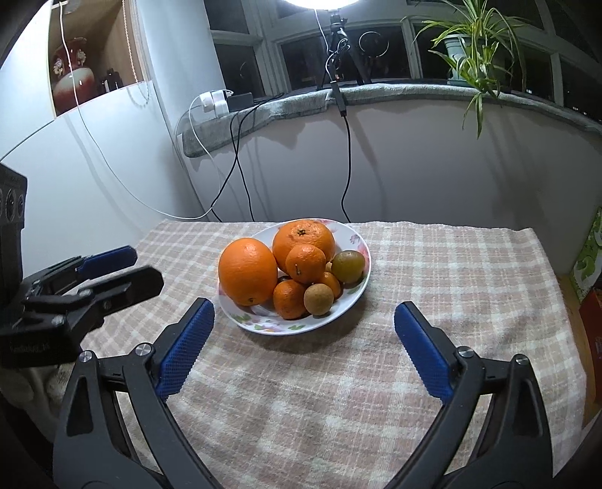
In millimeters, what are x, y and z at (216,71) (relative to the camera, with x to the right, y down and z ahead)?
(-317, -610, 648)

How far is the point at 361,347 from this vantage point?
0.633 ft

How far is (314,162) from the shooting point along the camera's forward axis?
47.7 centimetres

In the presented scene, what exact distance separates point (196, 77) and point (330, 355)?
0.833 meters

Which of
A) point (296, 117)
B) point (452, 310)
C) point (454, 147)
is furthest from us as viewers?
point (296, 117)

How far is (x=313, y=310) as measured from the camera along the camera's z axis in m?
0.198

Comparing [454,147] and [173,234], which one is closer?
[454,147]

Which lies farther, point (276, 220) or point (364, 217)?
point (276, 220)

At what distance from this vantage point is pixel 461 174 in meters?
0.368

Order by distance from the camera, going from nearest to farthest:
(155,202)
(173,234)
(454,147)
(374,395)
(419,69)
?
(374,395)
(454,147)
(173,234)
(155,202)
(419,69)

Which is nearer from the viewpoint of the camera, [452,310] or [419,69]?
[452,310]

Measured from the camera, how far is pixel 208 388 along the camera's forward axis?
0.179 metres

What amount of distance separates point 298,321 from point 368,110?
1.218ft

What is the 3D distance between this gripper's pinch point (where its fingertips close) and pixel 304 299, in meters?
0.076

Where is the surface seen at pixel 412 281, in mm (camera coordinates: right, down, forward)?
(124, 49, 239)

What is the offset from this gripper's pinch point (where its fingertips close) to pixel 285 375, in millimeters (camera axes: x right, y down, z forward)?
(-17, 89, 55)

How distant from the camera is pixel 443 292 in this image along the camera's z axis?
215mm

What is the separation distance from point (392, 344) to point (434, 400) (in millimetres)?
69

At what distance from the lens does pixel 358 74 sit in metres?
0.391

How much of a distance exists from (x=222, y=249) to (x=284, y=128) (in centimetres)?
27.7

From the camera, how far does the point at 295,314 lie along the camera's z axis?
0.209 m

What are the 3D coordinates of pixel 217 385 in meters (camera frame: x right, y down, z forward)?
(-0.083, 0.143, 0.181)

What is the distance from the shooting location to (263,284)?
220mm

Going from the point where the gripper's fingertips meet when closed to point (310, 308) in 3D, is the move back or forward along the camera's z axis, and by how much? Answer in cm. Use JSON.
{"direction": "forward", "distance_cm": 6.9}

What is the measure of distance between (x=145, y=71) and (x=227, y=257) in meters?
0.631

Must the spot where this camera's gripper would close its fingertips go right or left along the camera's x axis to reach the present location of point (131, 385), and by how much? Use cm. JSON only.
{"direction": "left", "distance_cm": 5.3}

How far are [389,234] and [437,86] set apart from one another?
0.933 feet
